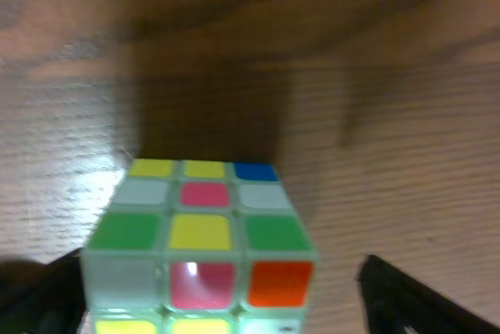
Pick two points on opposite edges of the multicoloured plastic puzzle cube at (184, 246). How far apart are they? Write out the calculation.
True span ≈ 5.3 cm
Edge pixels: (85, 246), (312, 246)
Apparent span = 312 − 85 = 227 px
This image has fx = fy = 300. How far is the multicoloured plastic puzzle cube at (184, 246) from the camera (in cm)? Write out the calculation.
Distance from the camera = focal length × true span / apparent span = 300 × 5.3 / 227 = 7.0 cm
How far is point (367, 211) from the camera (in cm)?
13.4
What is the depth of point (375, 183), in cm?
12.8
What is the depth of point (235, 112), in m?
0.113
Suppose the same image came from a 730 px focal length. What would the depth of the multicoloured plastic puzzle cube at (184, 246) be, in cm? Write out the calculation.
Distance from the camera = focal length × true span / apparent span = 730 × 5.3 / 227 = 17.0 cm
